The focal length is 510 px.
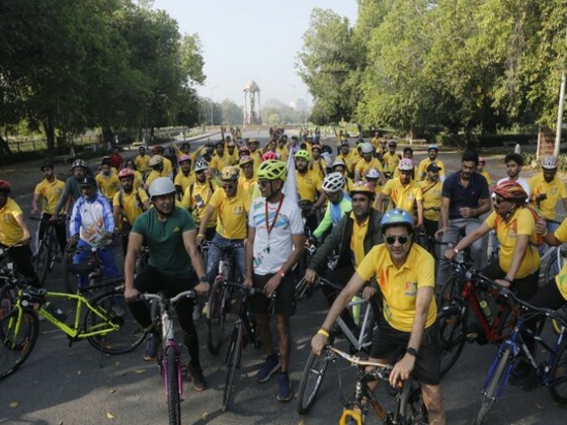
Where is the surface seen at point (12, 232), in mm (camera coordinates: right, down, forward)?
(-3554, 259, 6648)

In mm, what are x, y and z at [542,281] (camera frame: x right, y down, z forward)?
(3837, 1030, 7707)

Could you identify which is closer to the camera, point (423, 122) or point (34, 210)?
point (34, 210)

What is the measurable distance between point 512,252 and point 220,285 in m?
3.01

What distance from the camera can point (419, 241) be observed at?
7.62 meters

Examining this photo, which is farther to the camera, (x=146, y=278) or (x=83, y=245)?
(x=83, y=245)

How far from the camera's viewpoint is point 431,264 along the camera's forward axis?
3.47 metres

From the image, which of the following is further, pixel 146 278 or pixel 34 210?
pixel 34 210

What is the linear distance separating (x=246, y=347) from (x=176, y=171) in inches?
497

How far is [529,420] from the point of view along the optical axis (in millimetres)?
4426

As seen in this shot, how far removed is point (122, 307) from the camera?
6170mm

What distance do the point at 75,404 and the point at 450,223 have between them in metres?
5.21

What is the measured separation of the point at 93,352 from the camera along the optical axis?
5.90 m

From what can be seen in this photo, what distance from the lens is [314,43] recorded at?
56754mm

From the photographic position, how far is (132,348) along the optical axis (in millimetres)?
5893

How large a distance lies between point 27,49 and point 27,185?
5.84m

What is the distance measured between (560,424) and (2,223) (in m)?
6.54

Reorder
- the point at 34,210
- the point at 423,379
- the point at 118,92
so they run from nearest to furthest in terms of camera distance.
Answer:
the point at 423,379 < the point at 34,210 < the point at 118,92

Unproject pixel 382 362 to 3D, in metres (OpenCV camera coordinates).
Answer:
(0.71, 1.08, 3.69)

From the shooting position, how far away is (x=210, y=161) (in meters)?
14.6

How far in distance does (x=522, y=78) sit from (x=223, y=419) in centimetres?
2393

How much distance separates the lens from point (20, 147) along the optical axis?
130 feet

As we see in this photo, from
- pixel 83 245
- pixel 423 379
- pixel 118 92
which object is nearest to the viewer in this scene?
pixel 423 379
